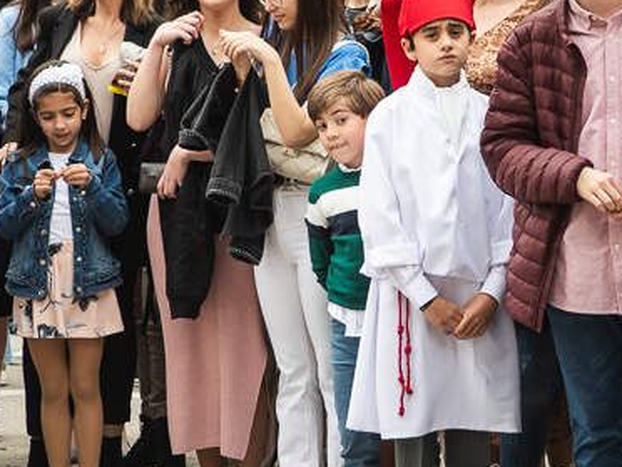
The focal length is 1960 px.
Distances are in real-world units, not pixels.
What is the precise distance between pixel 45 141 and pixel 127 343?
2.78 ft

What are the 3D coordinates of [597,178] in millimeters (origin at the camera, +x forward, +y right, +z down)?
(5453, 802, -154)

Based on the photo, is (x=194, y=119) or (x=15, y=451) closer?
(x=194, y=119)

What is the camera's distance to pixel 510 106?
229 inches

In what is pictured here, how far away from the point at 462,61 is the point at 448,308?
0.79 m

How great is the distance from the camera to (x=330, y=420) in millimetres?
6858

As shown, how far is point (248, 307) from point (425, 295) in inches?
53.7

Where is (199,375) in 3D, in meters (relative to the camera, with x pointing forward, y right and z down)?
(7.27, -0.41, 0.52)

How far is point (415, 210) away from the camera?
6101mm

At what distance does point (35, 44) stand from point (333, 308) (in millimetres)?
2117

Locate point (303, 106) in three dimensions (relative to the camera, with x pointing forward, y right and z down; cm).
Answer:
(682, -3, -44)

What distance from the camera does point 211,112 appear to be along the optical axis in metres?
7.01

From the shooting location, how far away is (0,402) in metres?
9.80

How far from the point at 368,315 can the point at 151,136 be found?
157 cm

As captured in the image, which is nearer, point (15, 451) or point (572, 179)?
point (572, 179)

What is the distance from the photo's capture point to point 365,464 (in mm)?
6540

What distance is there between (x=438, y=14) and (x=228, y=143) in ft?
3.71

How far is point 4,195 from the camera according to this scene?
7.32 meters

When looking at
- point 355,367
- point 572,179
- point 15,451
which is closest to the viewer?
point 572,179

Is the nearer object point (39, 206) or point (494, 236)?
point (494, 236)

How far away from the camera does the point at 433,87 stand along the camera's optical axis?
6175 millimetres

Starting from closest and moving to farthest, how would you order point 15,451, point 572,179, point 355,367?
point 572,179 < point 355,367 < point 15,451

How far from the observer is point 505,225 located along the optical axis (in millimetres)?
6115
